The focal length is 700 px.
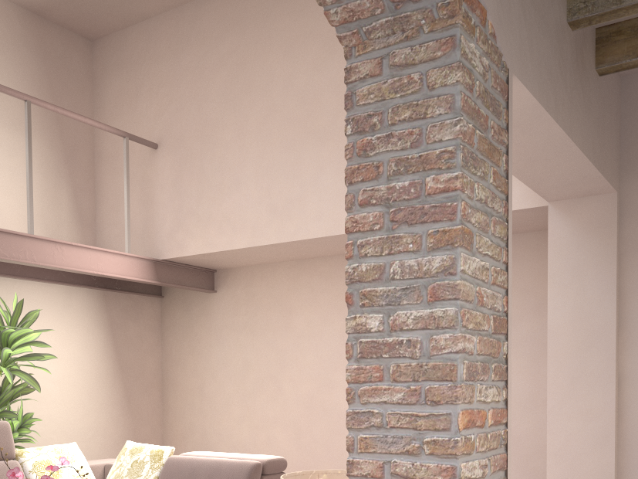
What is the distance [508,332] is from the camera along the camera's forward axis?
2.37m

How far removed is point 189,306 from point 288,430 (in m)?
1.64

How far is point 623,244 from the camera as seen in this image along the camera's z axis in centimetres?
403

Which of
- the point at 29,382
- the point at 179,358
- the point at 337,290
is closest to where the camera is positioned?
the point at 29,382

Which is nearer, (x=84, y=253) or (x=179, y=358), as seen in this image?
(x=84, y=253)

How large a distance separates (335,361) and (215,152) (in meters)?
1.92

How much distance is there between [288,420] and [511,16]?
4.15m

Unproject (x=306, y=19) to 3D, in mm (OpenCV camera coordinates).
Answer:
(-82, -1533, 5594)

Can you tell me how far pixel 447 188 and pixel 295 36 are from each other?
3764mm

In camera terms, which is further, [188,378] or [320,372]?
[188,378]

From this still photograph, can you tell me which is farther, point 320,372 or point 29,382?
point 320,372

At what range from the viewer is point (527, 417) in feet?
15.7

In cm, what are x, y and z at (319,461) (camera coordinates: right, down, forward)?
(-1, 185, 570)

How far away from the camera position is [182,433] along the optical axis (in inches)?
260

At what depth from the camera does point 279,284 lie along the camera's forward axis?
245 inches

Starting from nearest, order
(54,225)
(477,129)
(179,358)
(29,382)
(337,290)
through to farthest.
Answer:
(477,129)
(29,382)
(337,290)
(54,225)
(179,358)

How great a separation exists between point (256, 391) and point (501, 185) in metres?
4.23

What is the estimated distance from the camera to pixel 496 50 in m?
2.45

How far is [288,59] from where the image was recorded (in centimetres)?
563

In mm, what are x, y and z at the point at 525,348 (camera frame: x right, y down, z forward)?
(1471, 752, 4905)

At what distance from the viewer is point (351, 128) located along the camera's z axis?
7.75 ft

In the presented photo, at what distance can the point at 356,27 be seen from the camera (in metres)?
2.35

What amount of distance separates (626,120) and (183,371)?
14.5ft
